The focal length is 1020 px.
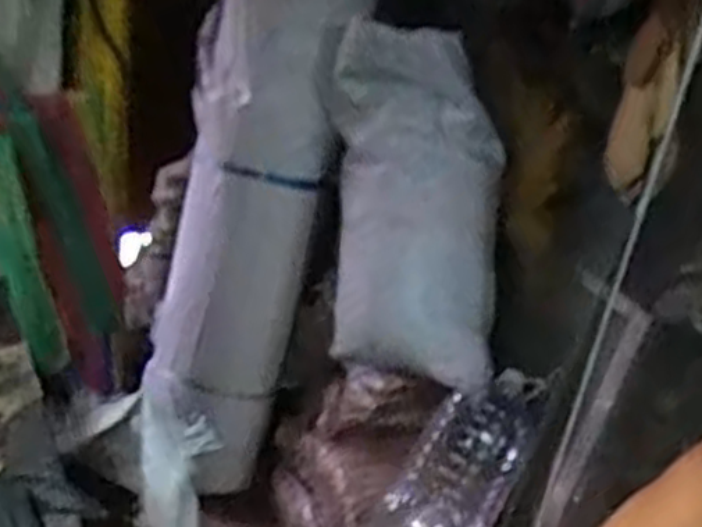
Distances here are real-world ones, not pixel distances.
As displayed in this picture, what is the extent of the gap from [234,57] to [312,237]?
0.405 metres

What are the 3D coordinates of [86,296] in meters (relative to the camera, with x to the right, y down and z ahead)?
(-0.293, 0.039, 1.167)

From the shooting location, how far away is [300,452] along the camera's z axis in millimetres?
2109

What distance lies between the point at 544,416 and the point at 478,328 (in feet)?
0.861

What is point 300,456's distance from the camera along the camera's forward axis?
2.101 metres

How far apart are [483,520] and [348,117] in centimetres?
81.9

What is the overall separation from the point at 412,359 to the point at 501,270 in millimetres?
264

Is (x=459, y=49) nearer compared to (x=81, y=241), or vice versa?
(x=81, y=241)

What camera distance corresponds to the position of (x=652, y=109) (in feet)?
5.629

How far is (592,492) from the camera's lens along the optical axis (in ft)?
6.036

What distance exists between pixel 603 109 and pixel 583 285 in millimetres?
376

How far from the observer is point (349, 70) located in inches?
76.49

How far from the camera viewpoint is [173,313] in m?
2.169

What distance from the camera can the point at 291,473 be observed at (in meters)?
2.117

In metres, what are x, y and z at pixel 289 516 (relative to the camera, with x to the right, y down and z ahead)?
(-0.126, 0.522, 2.086)

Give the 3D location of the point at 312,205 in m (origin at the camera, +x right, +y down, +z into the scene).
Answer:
(-0.081, -0.124, 2.218)

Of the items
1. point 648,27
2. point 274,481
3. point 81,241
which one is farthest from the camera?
point 274,481

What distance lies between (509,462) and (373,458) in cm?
28.7

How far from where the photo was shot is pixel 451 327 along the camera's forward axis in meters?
2.045

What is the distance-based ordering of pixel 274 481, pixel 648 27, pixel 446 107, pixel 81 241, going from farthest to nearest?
1. pixel 274 481
2. pixel 446 107
3. pixel 648 27
4. pixel 81 241

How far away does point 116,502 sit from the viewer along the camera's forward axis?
114.7cm

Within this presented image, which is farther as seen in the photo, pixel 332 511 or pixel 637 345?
pixel 332 511

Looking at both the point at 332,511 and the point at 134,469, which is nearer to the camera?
the point at 134,469
